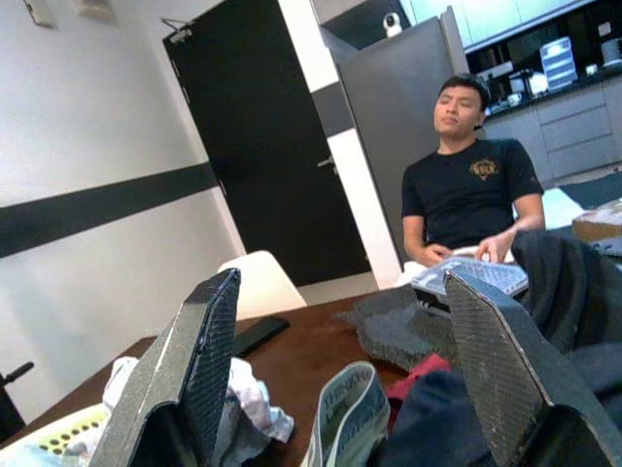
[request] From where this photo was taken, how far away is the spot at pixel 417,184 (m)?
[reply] 1.349
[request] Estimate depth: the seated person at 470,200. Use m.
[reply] 1.228
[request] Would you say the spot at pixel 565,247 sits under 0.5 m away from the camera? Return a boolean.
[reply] true
